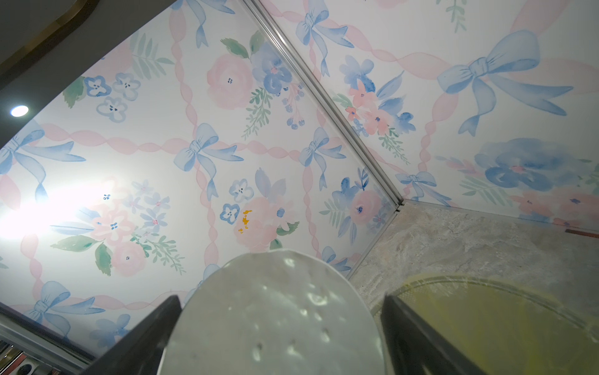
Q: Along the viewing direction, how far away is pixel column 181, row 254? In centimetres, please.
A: 60.7
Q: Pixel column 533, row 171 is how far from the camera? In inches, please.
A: 16.8
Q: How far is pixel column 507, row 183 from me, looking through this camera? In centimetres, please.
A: 48.3
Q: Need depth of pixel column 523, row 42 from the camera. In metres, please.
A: 0.315
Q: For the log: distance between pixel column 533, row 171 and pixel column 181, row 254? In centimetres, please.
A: 85.5
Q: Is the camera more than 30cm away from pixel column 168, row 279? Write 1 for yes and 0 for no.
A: 1
